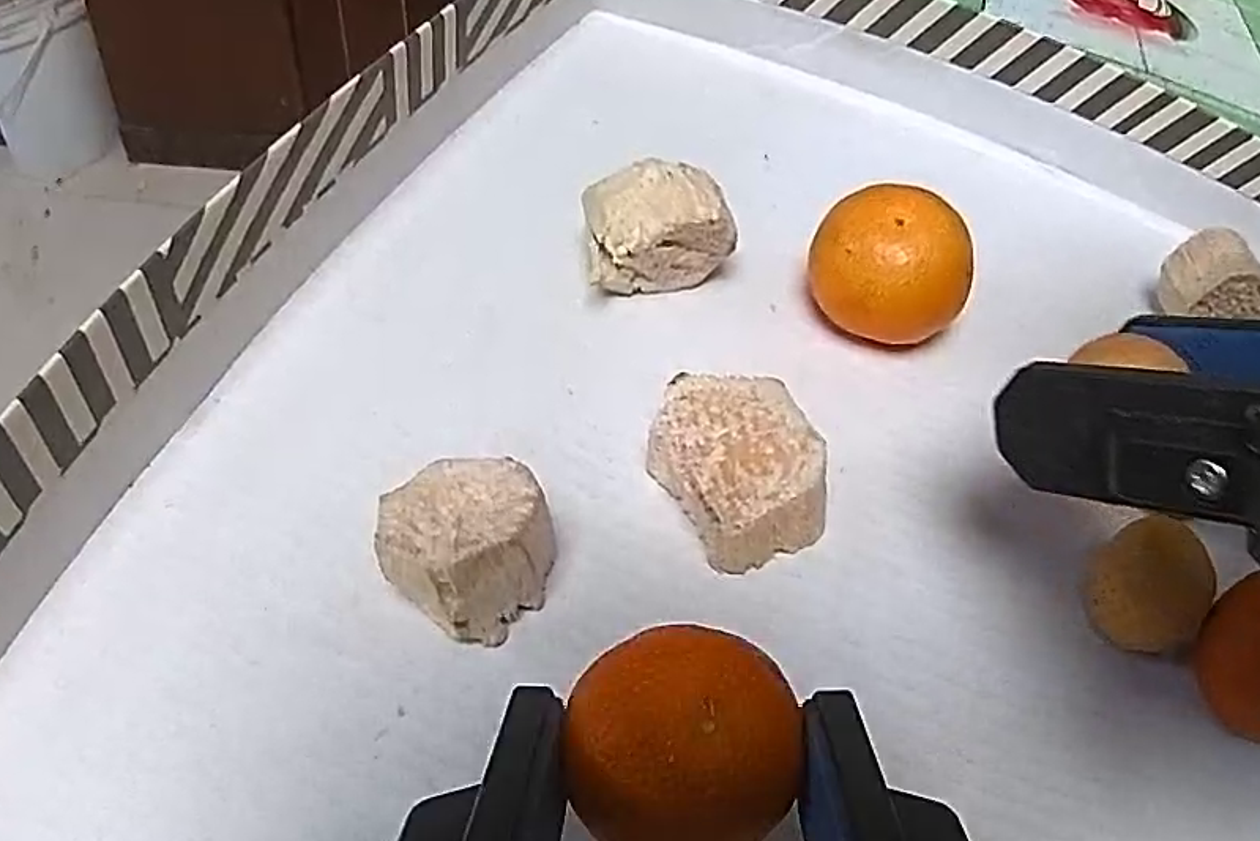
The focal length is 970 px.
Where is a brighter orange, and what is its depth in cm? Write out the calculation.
Location: (887, 267)
Endpoints: (808, 264), (972, 264)
Apparent size = 972 - 808 = 164 px
Real size: about 3.3 cm
Distance = focal length * real size / apparent size = 970 * 3.3 / 164 = 19.5 cm
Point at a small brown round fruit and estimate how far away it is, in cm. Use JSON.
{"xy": [1148, 579], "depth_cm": 15.4}
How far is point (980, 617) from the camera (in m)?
0.166
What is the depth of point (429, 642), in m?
0.151
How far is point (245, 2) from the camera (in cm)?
119.6
